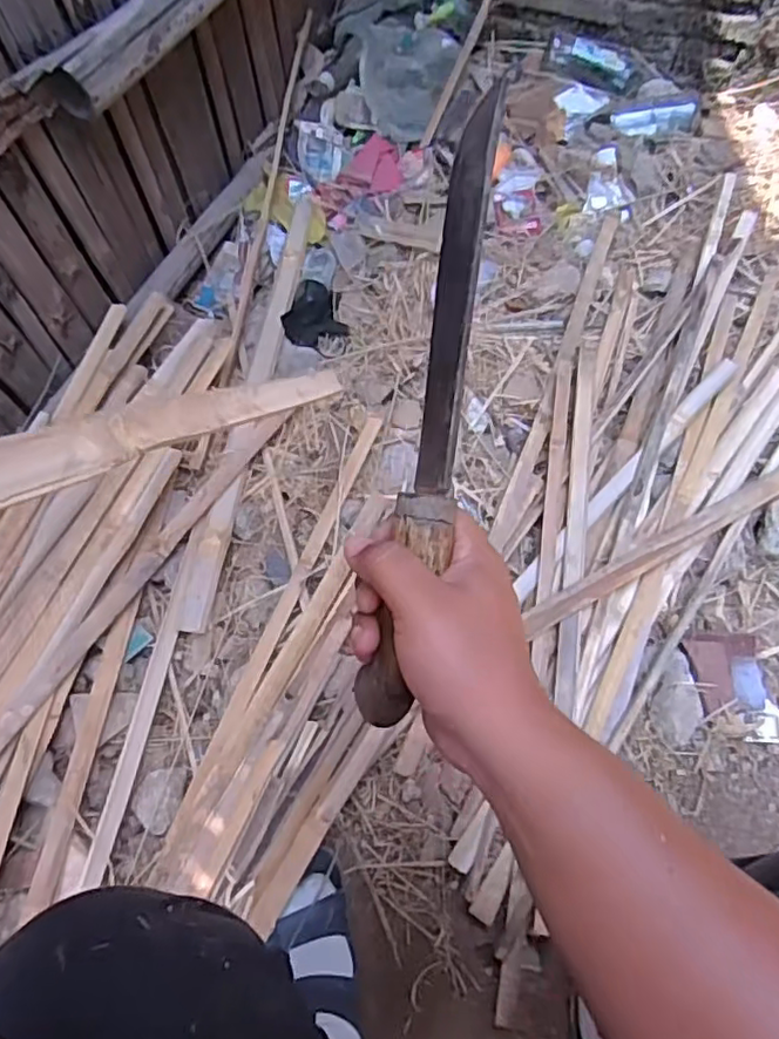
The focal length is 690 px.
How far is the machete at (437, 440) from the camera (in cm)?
35.3
